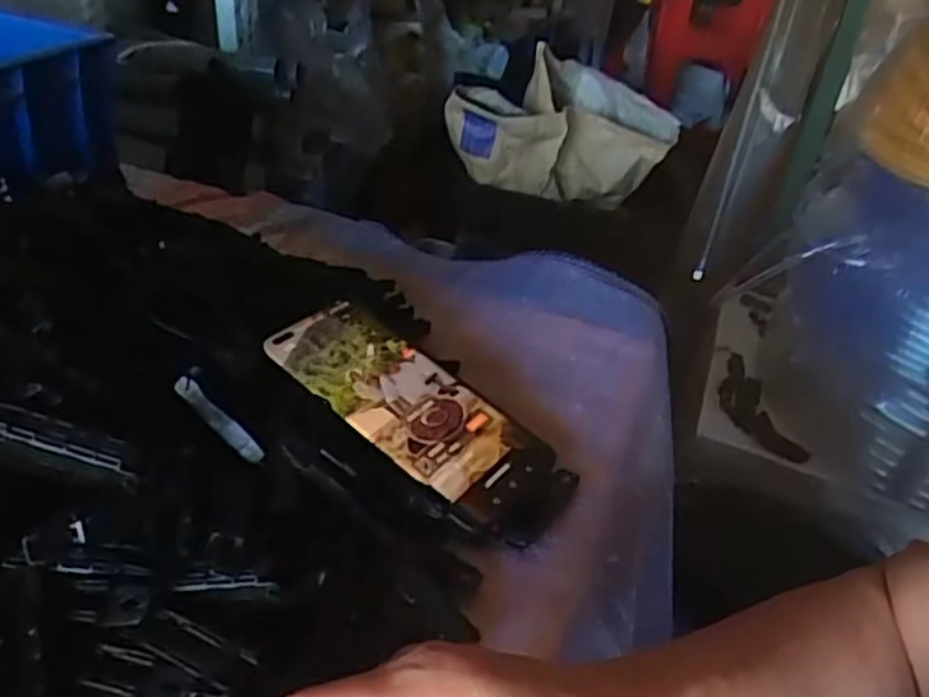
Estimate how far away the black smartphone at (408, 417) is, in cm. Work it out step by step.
Opposite edges: (283, 329), (528, 511)
Actual span parallel to the image plane ≈ 16.7 cm
Span in the image = √((528 - 283)² + (511 - 329)²) = 305 px
Focal length ≈ 790 px
Distance from the camera = focal length × actual span / span in the image = 790 × 16.7 / 305 = 43.3 cm
